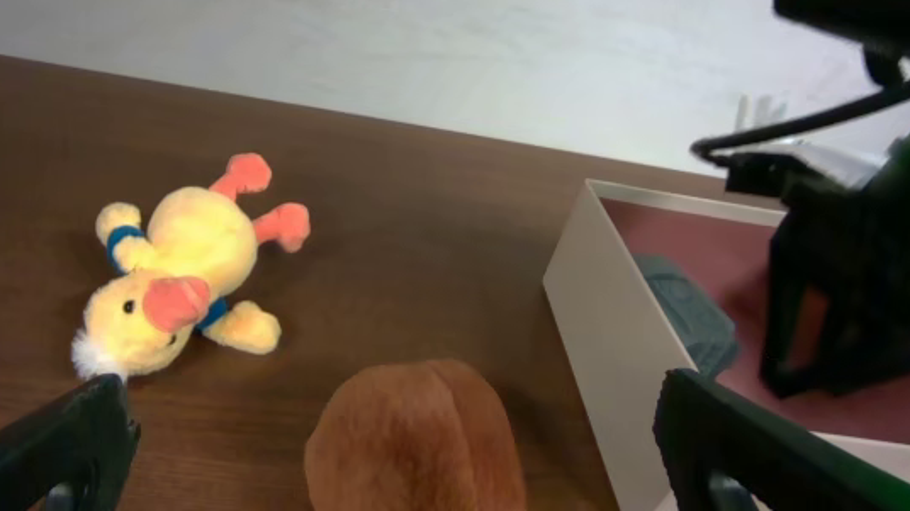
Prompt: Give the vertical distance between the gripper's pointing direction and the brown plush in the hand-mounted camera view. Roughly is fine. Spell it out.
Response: down: nine centimetres

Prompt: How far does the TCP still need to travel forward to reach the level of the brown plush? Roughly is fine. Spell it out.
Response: six centimetres

